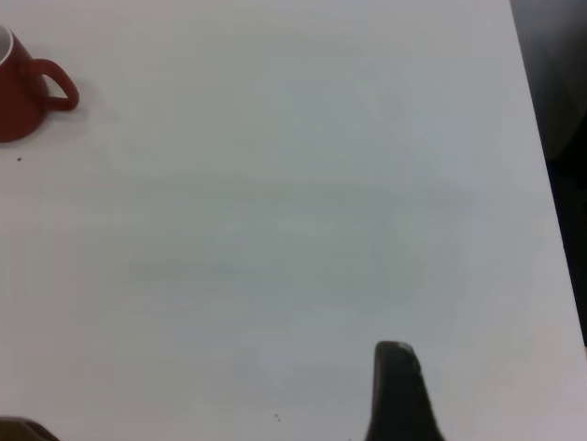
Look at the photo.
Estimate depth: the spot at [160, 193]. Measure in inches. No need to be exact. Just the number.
21

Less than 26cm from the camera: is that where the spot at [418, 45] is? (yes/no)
no

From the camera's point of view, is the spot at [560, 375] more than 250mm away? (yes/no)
yes

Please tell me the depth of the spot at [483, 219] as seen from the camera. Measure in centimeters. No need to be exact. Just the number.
53

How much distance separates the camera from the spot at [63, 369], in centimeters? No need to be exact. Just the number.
46

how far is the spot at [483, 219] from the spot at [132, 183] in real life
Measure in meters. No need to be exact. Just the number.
0.33

